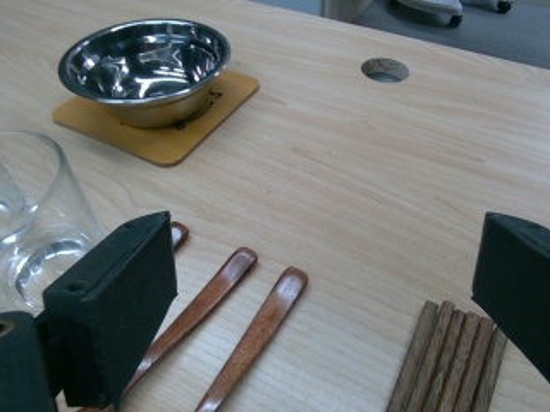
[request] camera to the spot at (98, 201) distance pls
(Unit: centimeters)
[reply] 27.1cm
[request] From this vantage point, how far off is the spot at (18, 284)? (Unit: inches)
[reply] 8.6in
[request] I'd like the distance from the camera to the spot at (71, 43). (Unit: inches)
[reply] 16.8in
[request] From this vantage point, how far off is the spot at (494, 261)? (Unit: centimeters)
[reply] 8.4cm
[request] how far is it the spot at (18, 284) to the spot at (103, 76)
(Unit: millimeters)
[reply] 190mm
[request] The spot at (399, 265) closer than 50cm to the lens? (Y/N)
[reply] Y
